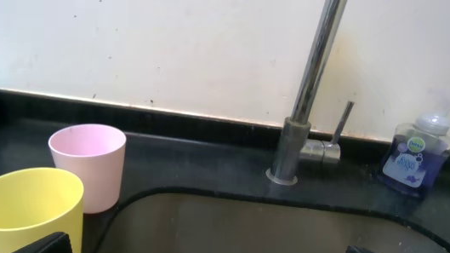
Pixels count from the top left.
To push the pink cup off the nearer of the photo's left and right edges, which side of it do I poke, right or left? Right.
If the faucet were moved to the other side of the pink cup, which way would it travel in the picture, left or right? Left.
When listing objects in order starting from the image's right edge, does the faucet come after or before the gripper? Before.
